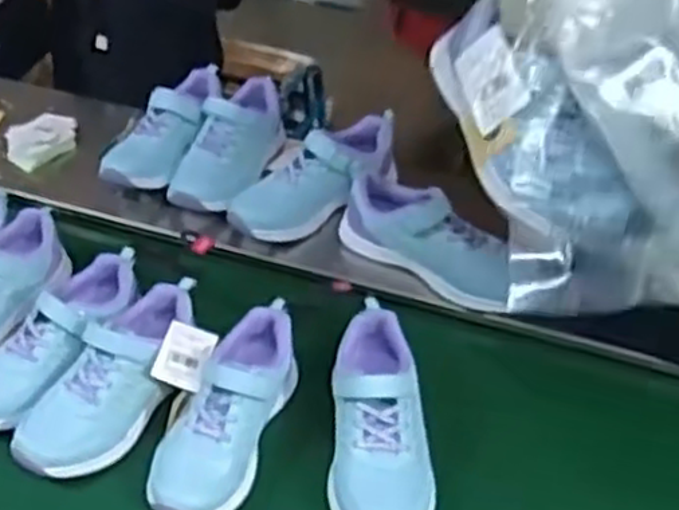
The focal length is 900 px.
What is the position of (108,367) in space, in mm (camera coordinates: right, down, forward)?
(-221, 107, 835)

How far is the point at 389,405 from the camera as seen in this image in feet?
2.677

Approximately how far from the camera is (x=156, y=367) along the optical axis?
2.753 ft

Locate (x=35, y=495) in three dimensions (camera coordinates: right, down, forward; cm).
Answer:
(-27.8, 22.1, 78.6)

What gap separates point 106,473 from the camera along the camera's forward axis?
818 mm

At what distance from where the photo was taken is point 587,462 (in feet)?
2.848

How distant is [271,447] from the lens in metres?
0.863

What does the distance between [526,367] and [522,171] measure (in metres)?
0.336

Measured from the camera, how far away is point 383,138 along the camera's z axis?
1.115 metres

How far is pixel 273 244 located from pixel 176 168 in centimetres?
15.3

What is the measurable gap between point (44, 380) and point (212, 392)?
16.7cm

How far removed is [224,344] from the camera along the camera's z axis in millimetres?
879

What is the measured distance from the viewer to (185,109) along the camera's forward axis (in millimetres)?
1116

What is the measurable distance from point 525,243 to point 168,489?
0.365m

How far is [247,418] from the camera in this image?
816mm

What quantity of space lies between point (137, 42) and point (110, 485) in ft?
2.357

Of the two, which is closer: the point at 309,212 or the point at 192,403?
the point at 192,403

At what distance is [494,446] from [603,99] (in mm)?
347

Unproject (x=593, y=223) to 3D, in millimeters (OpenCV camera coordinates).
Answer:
(182, -22, 694)
